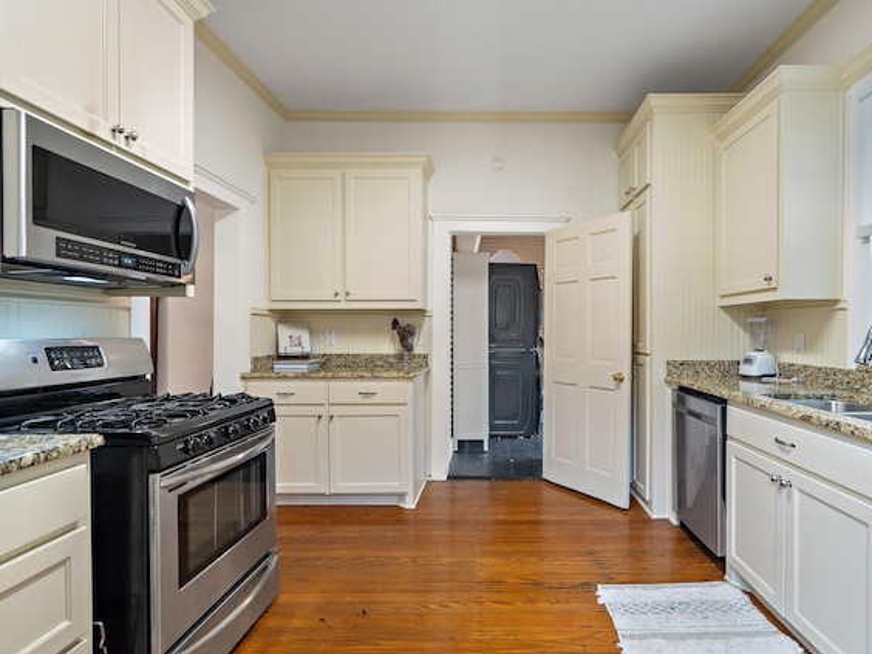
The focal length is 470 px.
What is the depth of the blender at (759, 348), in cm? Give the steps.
Endpoints: (758, 317), (758, 379)
True span: about 35.8 cm
Span in the image = 379 - 317 = 62 px
Distance from the camera = focal length * true span / span in the image = 470 * 35.8 / 62 = 271.4 cm
